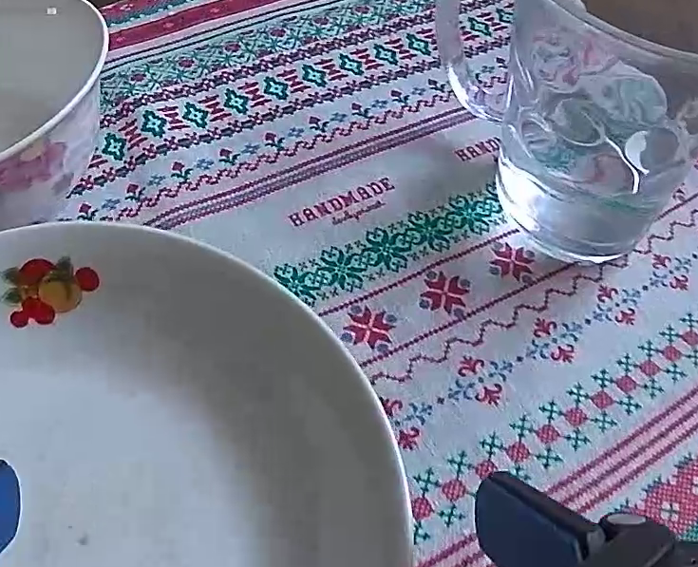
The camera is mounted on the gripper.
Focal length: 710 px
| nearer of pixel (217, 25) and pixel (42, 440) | Pixel (42, 440). |
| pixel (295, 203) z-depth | 248mm. |
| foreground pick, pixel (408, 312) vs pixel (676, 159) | Pixel (676, 159). |
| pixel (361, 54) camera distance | 301mm. |
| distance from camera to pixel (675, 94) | 169mm. |
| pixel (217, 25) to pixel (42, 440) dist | 207mm. |
